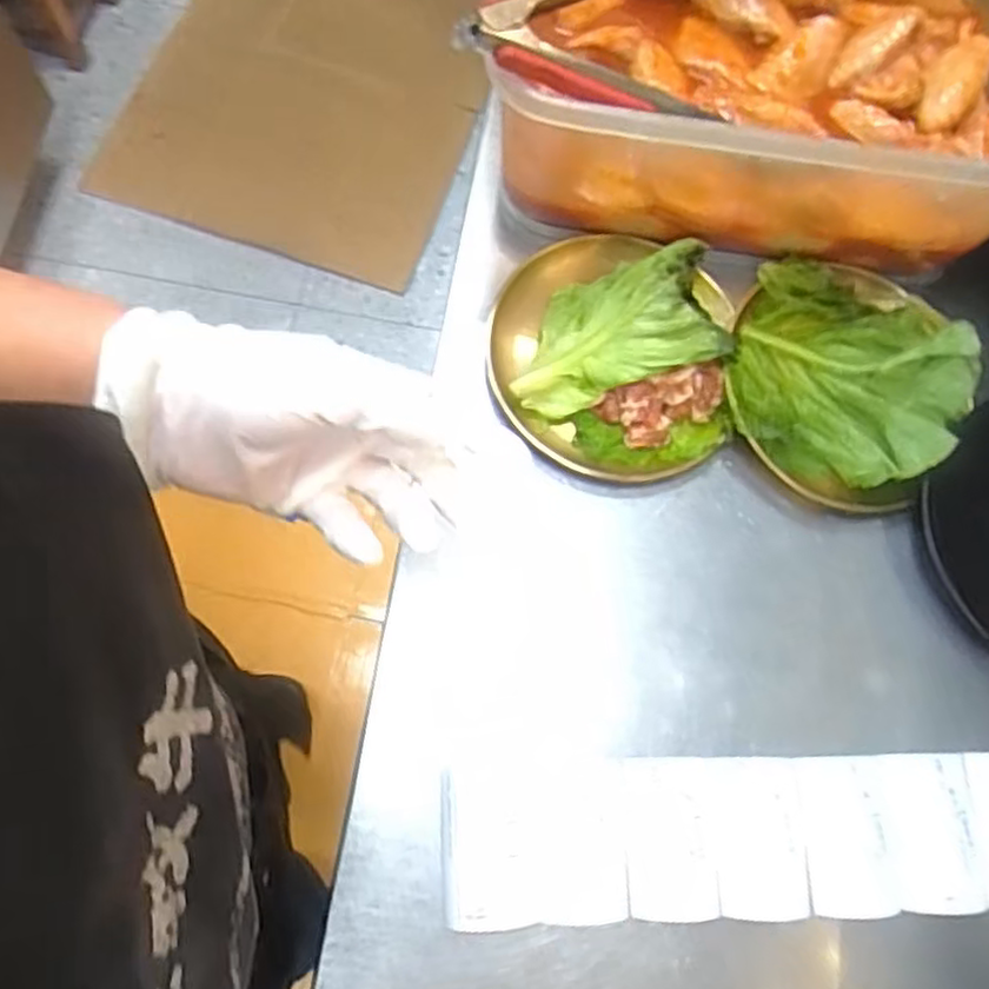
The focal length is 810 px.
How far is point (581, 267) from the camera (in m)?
0.470
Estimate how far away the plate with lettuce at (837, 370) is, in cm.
49.4
